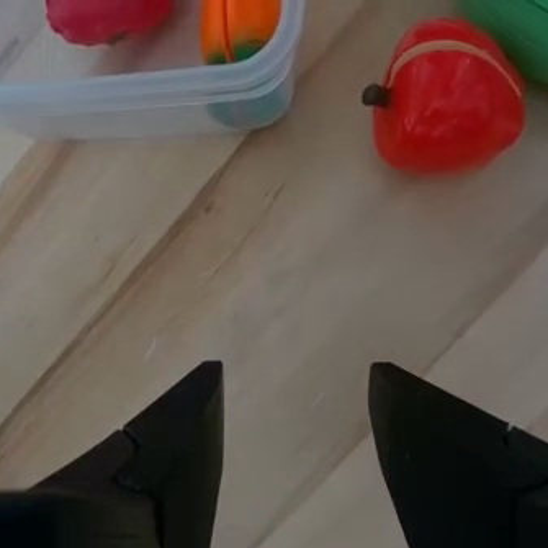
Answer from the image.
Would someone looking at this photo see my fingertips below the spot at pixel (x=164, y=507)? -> no
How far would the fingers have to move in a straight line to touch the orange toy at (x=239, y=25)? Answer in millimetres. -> 182
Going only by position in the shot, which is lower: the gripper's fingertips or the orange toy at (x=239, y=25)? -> the gripper's fingertips
